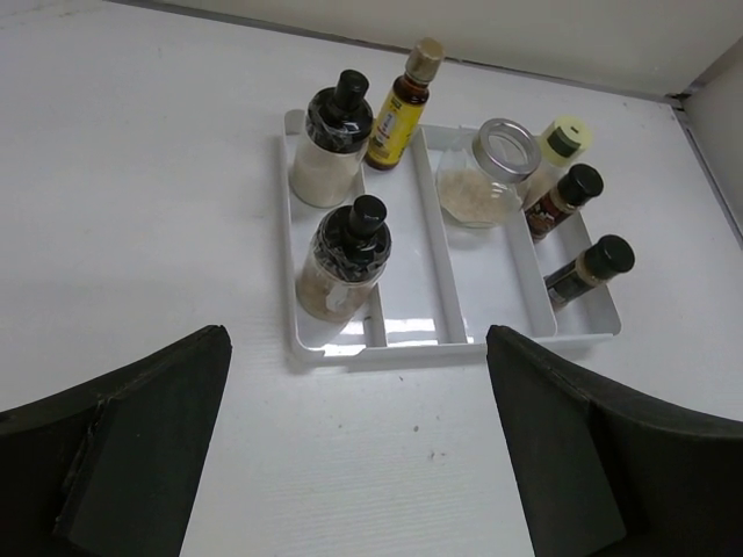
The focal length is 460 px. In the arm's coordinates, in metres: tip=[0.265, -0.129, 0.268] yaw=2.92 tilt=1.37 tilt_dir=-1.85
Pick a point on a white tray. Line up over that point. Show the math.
White tray: pixel (455, 281)
Going straight down, the gripper lands at: (275, 444)
Offset right in the picture ≈ 0.158 m
Offset up in the picture ≈ 0.157 m
Picture right, in the arm's axes = (cos(yaw), sin(yaw)) = (cos(2.92), sin(2.92)) = (-0.976, 0.220)
Picture up, in the arm's axes = (-sin(yaw), cos(yaw)) = (-0.220, -0.976)
Move = offset right × picture right + offset up × picture up = 0.158 × (-0.976, 0.220) + 0.157 × (-0.220, -0.976) = (-0.189, -0.118) m
Goal = tip + move = (0.265, -0.129) + (-0.189, -0.118) = (0.076, -0.247) m
Length of the move = √((-0.189)² + (-0.118)²) = 0.223 m
Lined up before moving (within 0.02 m)? 0.223 ≥ 0.02, so no
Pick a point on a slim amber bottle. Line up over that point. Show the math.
Slim amber bottle: pixel (406, 101)
Going straight down, the gripper lands at: (275, 444)
Offset right in the picture ≈ 0.084 m
Offset up in the picture ≈ 0.301 m
Picture right, in the arm's axes = (cos(yaw), sin(yaw)) = (cos(2.92), sin(2.92)) = (-0.976, 0.220)
Picture up, in the arm's axes = (-sin(yaw), cos(yaw)) = (-0.220, -0.976)
Move = offset right × picture right + offset up × picture up = 0.084 × (-0.976, 0.220) + 0.301 × (-0.220, -0.976) = (-0.148, -0.275) m
Goal = tip + move = (0.265, -0.129) + (-0.148, -0.275) = (0.117, -0.404) m
Length of the move = √((-0.148)² + (-0.275)²) = 0.312 m
Lined up before moving (within 0.02 m)? 0.312 ≥ 0.02, so no
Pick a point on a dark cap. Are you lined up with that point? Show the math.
Dark cap: pixel (610, 258)
Going straight down, the gripper lands at: (275, 444)
Offset right in the picture ≈ 0.281 m
Offset up in the picture ≈ 0.161 m
Picture right, in the arm's axes = (cos(yaw), sin(yaw)) = (cos(2.92), sin(2.92)) = (-0.976, 0.220)
Picture up, in the arm's axes = (-sin(yaw), cos(yaw)) = (-0.220, -0.976)
Move = offset right × picture right + offset up × picture up = 0.281 × (-0.976, 0.220) + 0.161 × (-0.220, -0.976) = (-0.310, -0.095) m
Goal = tip + move = (0.265, -0.129) + (-0.310, -0.095) = (-0.045, -0.224) m
Length of the move = √((-0.310)² + (-0.095)²) = 0.324 m
Lined up (within 0.02 m)? 0.324 ≥ 0.02, so no
